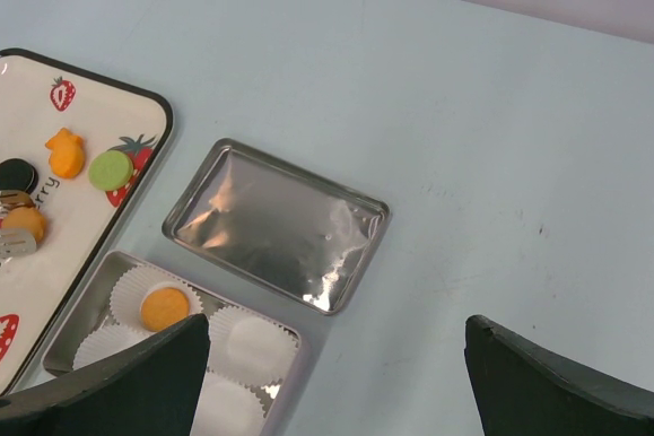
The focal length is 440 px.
The left-right offset of the green disc @ x=112, y=169 with respect to the end effector is 228 millimeters left.
The distance from the fingertips to the open metal tin @ x=272, y=398 is 215 millimeters.
The camera's distance to the green disc @ x=112, y=169 comes out to 444 millimeters.
Looking down the gripper's axis, the fingertips are behind the packed orange cookie @ x=165, y=305 by 145 millimeters.
